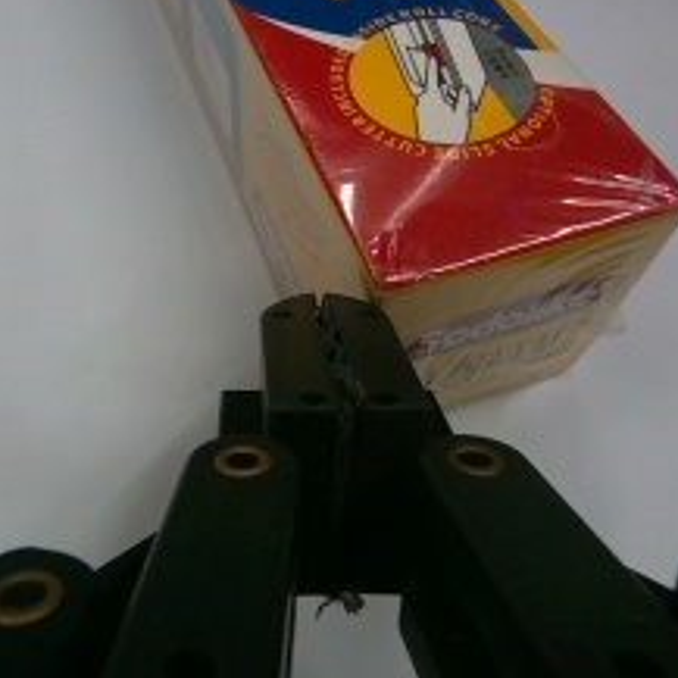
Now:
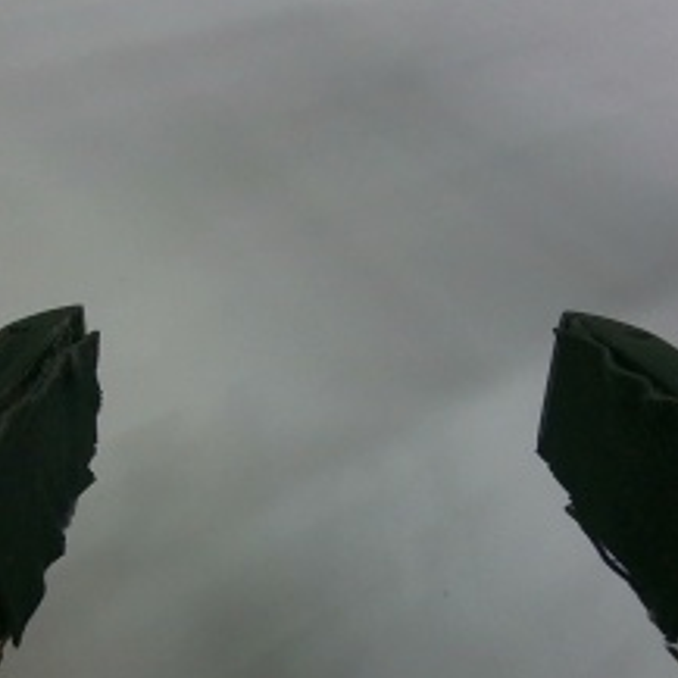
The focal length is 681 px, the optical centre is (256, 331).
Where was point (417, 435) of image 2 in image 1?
[163, 247]
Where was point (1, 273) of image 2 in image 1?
out of view
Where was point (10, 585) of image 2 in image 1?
on the gripper
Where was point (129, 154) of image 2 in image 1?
out of view
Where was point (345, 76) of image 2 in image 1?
out of view
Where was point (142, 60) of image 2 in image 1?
out of view
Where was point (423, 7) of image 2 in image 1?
out of view
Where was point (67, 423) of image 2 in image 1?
on the gripper
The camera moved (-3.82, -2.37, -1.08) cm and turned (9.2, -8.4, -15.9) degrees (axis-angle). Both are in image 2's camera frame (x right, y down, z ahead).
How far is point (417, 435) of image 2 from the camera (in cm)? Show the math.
In image 1: (163, 247)
Lens distortion: small
Corrected for the turn = (163, 247) rotated by (-9.2, 8.4, 15.9) degrees = (274, 348)
Parallax in x = 274 - 417 = -143 px
Pixels from centre = 274 - 256 = 18 px
Depth = (focal length × move right - pixels from centre × move ahead) / parallax = (681 × (-3.82) - 18 × (-1.08)) / (-143) = (-2601.42 - (-19.44)) / (-143) = -2581.98 / (-143) = 18.1 cm
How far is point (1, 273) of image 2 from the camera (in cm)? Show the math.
In image 1: out of view, so can't triangulate
Depth by eye ≈ 21.2 cm
